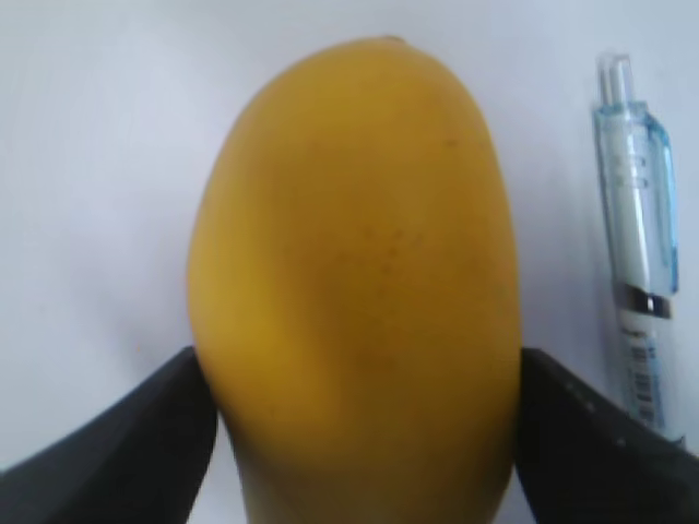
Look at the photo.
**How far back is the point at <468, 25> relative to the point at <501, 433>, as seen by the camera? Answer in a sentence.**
The range offset of the point at <468, 25> beyond the point at <501, 433> is 1.3 in.

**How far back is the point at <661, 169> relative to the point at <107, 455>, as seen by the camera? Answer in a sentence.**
The range offset of the point at <661, 169> beyond the point at <107, 455> is 2.0 in.

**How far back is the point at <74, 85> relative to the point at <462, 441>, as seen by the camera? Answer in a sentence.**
The range offset of the point at <74, 85> beyond the point at <462, 441> is 1.8 in.

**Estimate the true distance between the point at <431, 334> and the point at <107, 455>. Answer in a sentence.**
In the real scene, the point at <431, 334> and the point at <107, 455> are separated by 2.0 in, point to point.

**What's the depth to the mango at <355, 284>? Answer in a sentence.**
The camera is separated from the mango at <355, 284> by 3.2 in.

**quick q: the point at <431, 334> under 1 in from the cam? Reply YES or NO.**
NO.

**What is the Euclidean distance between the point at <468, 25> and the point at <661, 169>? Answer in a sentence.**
The distance from the point at <468, 25> to the point at <661, 169> is 2.2 in.

